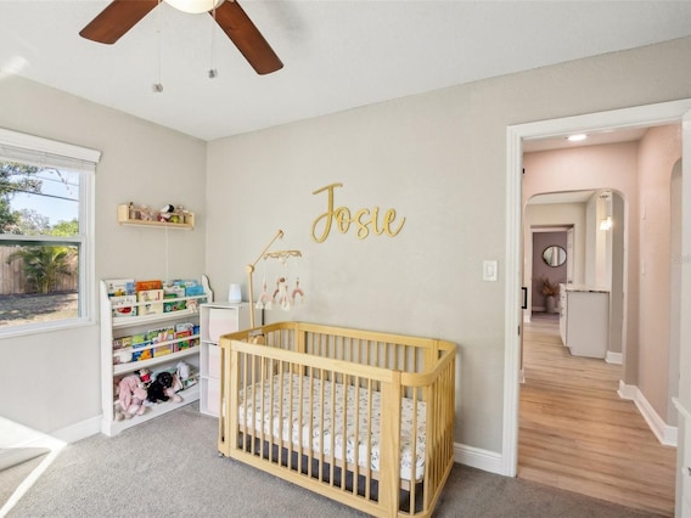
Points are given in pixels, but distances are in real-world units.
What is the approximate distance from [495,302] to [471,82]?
138 centimetres

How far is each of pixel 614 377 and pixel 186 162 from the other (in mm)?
5035

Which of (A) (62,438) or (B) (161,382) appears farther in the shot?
(B) (161,382)

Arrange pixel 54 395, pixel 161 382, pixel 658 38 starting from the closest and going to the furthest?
pixel 658 38
pixel 54 395
pixel 161 382

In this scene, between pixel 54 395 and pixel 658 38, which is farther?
pixel 54 395

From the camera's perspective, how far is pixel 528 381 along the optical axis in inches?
157

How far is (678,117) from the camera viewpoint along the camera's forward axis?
1.89 metres

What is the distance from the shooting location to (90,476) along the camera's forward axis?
2048 mm

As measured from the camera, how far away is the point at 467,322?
2.33 meters

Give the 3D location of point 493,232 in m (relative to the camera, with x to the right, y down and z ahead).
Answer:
(0.89, -0.16, 2.26)

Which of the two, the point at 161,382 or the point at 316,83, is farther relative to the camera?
the point at 161,382

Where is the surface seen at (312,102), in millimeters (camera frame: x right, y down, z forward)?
(-245, -1121, 2594)

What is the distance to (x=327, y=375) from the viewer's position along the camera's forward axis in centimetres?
279

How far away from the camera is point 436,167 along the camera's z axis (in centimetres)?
241

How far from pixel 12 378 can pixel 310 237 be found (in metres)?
2.13

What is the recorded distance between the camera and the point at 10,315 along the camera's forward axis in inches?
87.1

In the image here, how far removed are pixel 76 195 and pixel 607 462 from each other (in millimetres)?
4008

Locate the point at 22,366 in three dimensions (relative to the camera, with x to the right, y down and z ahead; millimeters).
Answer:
(-2041, 679, 2196)

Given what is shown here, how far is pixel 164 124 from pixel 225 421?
2.42 metres

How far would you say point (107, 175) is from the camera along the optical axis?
8.71ft

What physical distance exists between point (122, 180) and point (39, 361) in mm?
1392

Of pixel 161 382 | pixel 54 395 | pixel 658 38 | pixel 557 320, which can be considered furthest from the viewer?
pixel 557 320

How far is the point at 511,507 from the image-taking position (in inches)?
75.5
